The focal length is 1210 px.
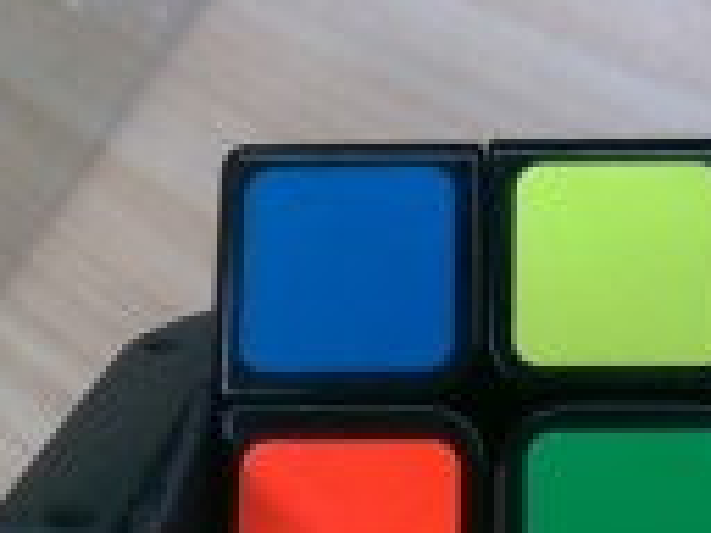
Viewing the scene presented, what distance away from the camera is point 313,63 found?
21.5cm

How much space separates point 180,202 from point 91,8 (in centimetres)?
4.4

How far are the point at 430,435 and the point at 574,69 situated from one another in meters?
0.137

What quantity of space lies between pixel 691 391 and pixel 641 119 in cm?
12.8

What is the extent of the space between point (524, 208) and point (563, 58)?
0.421 ft

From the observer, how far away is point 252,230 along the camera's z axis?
8.7 centimetres

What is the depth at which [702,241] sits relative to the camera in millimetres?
82

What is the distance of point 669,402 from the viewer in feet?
0.260

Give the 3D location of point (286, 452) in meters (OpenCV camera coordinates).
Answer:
(-0.004, 0.012, 0.081)

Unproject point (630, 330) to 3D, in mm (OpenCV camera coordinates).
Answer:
(19, 4, 80)

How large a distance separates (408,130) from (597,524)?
0.448 feet

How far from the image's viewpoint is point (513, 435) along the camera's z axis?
0.079 metres

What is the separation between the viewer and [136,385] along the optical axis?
8.5 cm

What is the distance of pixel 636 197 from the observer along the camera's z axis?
8.3 cm

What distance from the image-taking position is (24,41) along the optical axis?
228mm

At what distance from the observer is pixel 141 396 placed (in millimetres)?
83

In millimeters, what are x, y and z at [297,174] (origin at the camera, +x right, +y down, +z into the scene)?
(-4, -6, 87)
